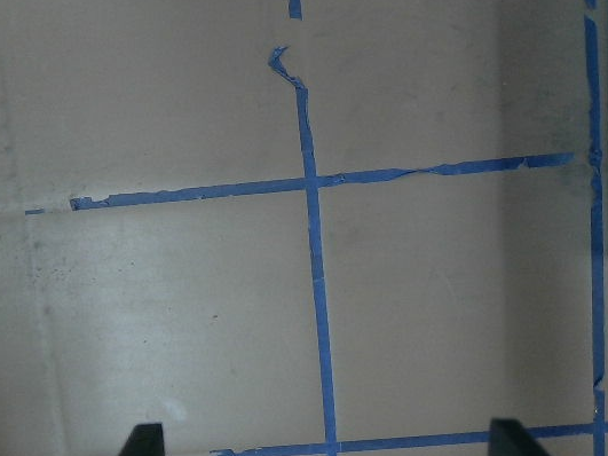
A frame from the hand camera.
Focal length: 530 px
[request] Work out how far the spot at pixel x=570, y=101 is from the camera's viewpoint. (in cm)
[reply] Close to 44.7 centimetres.
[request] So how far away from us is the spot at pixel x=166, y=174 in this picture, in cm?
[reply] 45.3 centimetres from the camera.
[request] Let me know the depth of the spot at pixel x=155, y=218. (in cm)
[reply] About 45.7 centimetres.
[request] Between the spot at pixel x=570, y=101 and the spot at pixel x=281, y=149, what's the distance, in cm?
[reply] Straight line: 24.4 centimetres.
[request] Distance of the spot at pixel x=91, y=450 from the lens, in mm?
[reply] 482 millimetres.
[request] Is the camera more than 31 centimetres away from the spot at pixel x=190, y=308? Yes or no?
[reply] yes
